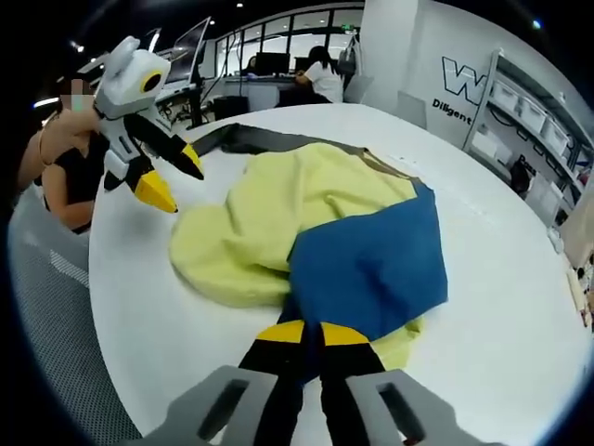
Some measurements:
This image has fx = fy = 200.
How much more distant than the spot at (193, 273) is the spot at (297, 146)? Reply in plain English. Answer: The difference in camera distance, the spot at (297, 146) minus the spot at (193, 273), is 8 in.
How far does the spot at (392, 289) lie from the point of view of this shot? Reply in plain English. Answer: The spot at (392, 289) sits 6 in from the camera.
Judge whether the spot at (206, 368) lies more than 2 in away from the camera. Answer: yes
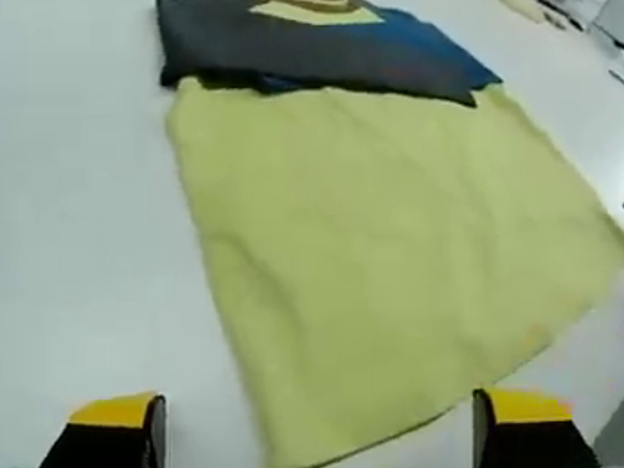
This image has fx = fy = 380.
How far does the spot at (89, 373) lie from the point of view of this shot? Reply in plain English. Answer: The spot at (89, 373) sits 5 in from the camera.
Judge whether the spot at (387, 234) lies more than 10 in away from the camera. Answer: no
